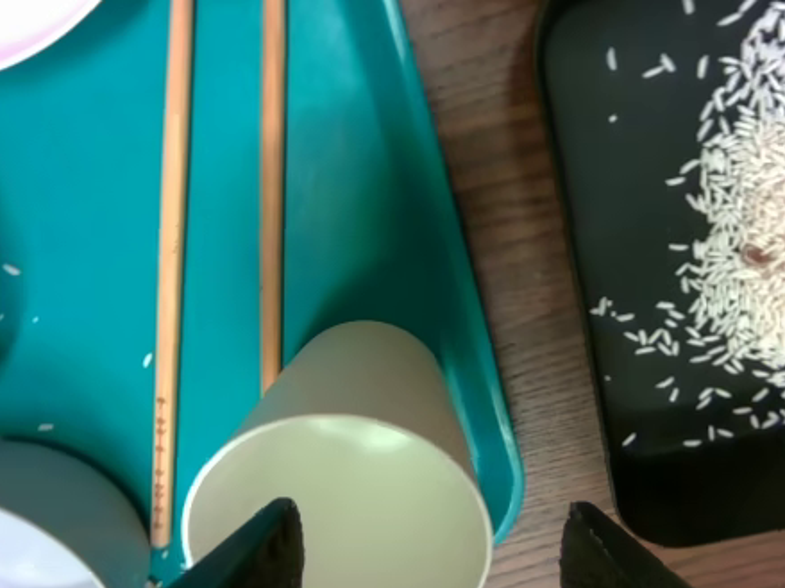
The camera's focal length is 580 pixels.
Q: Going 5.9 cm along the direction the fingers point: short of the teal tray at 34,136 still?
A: Yes
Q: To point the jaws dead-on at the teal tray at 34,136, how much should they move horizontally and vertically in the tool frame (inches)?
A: Move 5.1 in to the left and 1.9 in up.
